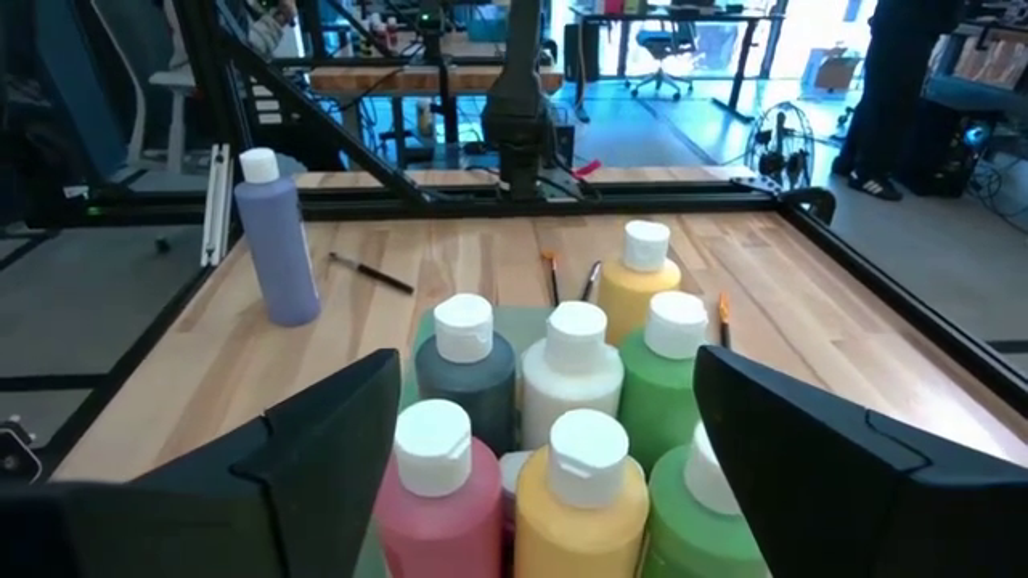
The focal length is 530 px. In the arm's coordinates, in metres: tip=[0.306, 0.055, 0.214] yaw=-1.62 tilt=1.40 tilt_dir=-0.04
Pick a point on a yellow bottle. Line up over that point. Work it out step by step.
Yellow bottle: pixel (583, 496)
Spot straight below the gripper: below the image
Offset right in the image ≈ 0.010 m
Offset up in the image ≈ 0.032 m
Image right, in the arm's axes = (cos(yaw), sin(yaw)) = (cos(-1.62), sin(-1.62)) = (-0.049, -0.999)
Image up, in the arm's axes = (-sin(yaw), cos(yaw)) = (0.999, -0.049)
Move = offset right × image right + offset up × image up = 0.010 × (-0.049, -0.999) + 0.032 × (0.999, -0.049) = (0.031, -0.012) m
Goal = tip + move = (0.306, 0.055) + (0.031, -0.012) = (0.337, 0.043) m
Distance to move = √(0.031² + (-0.012)²) = 0.033 m
Lined up already (within 0.02 m)? 0.033 ≥ 0.02, so no
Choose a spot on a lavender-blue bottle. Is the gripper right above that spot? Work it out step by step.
Lavender-blue bottle: pixel (265, 191)
Spot straight below the gripper: below the image
Offset right in the image ≈ -0.220 m
Offset up in the image ≈ 0.326 m
Image right, in the arm's axes = (cos(yaw), sin(yaw)) = (cos(-1.62), sin(-1.62)) = (-0.049, -0.999)
Image up, in the arm's axes = (-sin(yaw), cos(yaw)) = (0.999, -0.049)
Move = offset right × image right + offset up × image up = -0.220 × (-0.049, -0.999) + 0.326 × (0.999, -0.049) = (0.336, 0.204) m
Goal = tip + move = (0.306, 0.055) + (0.336, 0.204) = (0.642, 0.259) m
Distance to move = √(0.336² + 0.204²) = 0.393 m
Lined up (within 0.02 m)? 0.393 ≥ 0.02, so no
